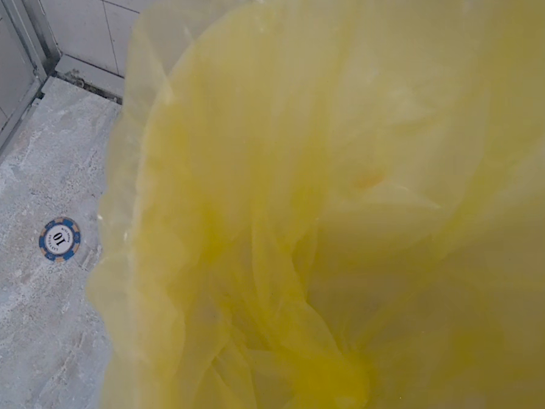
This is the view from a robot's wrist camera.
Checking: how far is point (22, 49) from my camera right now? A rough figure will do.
41 centimetres.

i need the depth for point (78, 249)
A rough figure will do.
34 centimetres.

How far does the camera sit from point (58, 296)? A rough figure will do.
32 centimetres.

